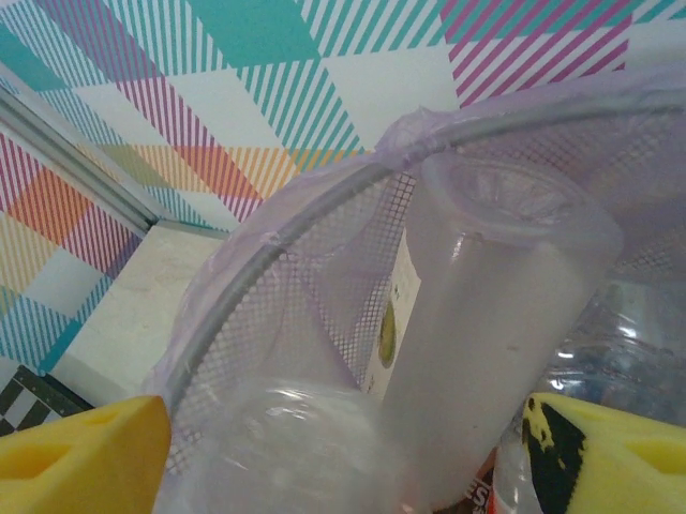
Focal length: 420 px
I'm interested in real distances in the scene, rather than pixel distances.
- Give me the direct distance from pixel (359, 87) to pixel (416, 97).
- ~4.1 centimeters
- How far back from the lens is pixel (282, 256)?
- ~16.2 centimeters
- Order pixel (404, 140) and pixel (155, 479) by distance to the camera: which is closest?
- pixel (155, 479)
- How far off is pixel (45, 71) from pixel (669, 153)?
- ~56.1 centimeters
- the depth at pixel (669, 153)?
- ~13.1 centimeters
- What's the depth of pixel (359, 87) in this frame?
- ~29.0 centimeters
- how far between pixel (282, 256) and pixel (155, 479)
- ~8.9 centimeters
